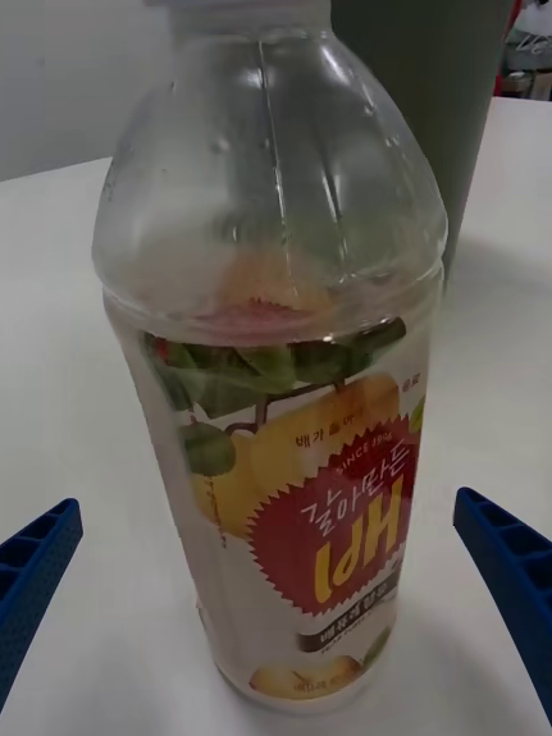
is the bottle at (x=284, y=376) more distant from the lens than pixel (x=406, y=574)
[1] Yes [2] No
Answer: [2]
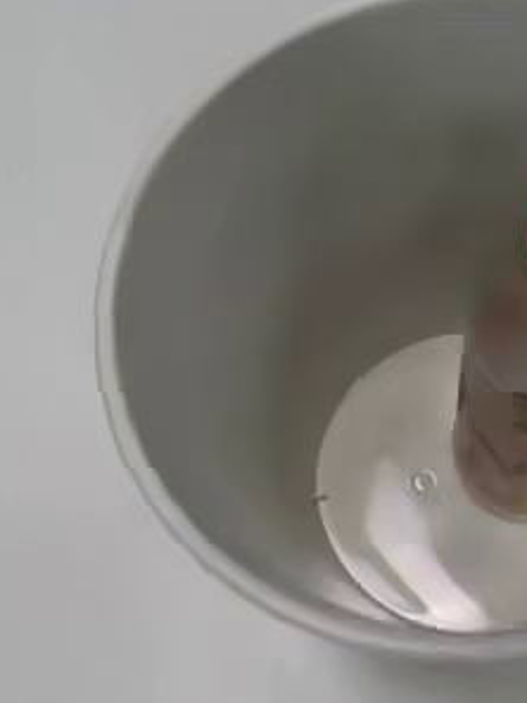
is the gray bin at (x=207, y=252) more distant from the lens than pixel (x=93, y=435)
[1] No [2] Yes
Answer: [1]
